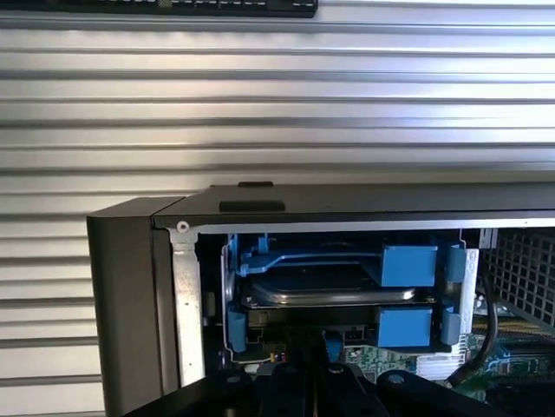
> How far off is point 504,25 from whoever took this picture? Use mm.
305
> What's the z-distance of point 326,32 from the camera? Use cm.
29.8
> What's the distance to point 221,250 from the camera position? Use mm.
161
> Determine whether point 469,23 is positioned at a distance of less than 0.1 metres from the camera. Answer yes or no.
No.
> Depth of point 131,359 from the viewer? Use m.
0.149
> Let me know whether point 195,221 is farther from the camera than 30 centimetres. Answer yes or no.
No.
